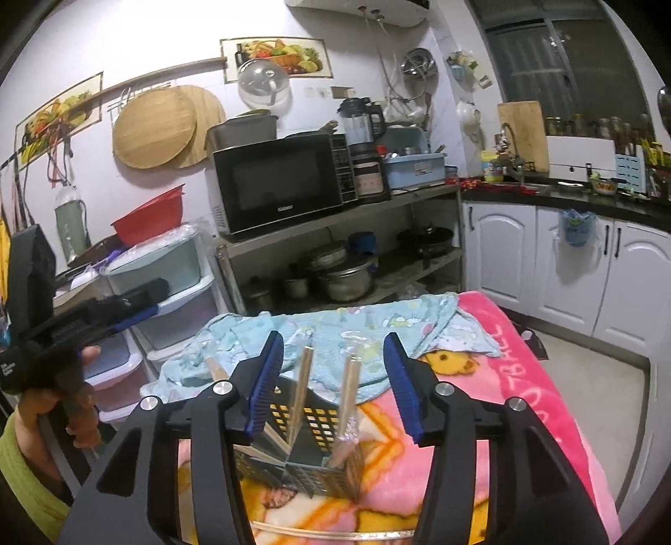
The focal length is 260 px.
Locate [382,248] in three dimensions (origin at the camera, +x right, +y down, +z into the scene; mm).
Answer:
(281, -152, 1453)

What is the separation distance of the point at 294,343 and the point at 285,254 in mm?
736

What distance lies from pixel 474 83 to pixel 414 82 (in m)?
0.461

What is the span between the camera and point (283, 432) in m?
0.285

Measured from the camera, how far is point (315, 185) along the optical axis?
0.797 metres

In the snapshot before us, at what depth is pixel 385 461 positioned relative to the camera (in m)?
0.269

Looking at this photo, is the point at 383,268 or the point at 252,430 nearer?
the point at 252,430

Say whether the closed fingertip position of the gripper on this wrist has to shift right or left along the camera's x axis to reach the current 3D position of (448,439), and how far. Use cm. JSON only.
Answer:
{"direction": "right", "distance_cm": 2.9}

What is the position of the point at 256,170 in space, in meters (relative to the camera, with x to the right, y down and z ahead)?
(-0.228, -0.310, 0.697)

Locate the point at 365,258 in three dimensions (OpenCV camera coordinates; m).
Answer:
(0.130, -0.065, 1.014)

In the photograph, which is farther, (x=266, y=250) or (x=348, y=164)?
(x=266, y=250)

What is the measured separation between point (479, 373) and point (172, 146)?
1192mm

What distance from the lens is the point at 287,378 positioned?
0.817 feet

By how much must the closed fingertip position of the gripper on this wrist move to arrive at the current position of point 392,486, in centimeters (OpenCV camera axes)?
(7.2, 22.2, 10.1)

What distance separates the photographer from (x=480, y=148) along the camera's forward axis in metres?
1.398

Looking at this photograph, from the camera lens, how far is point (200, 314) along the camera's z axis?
75.5 centimetres

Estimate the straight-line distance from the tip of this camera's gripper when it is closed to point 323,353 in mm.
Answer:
354

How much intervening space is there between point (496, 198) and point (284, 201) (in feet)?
3.264

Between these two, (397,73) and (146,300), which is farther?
(397,73)

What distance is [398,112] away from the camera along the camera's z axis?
1.301m

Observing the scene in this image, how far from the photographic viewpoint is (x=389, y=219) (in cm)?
145.3

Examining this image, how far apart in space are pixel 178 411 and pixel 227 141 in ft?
2.580

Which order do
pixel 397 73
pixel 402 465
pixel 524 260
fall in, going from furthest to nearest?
pixel 397 73, pixel 524 260, pixel 402 465

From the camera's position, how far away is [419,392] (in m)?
0.075

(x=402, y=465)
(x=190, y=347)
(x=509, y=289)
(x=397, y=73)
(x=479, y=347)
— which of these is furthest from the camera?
(x=397, y=73)

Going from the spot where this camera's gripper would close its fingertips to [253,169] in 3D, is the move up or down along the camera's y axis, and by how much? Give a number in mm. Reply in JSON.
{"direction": "up", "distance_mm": 348}

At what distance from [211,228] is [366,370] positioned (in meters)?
0.864
